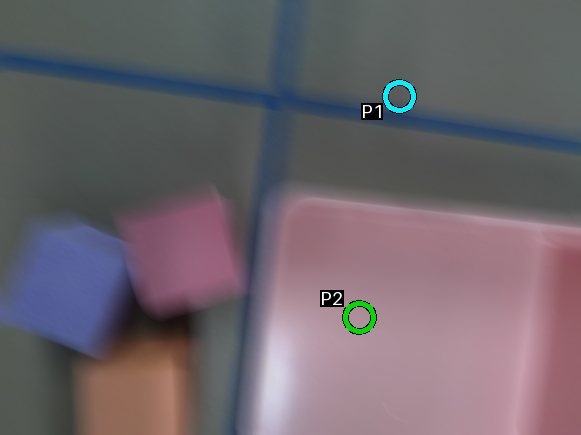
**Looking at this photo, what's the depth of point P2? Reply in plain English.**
That's 32.1 centimetres.

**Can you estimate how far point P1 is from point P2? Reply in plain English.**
Roughly 17.1 centimetres in a straight line.

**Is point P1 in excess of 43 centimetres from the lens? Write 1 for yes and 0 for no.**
0

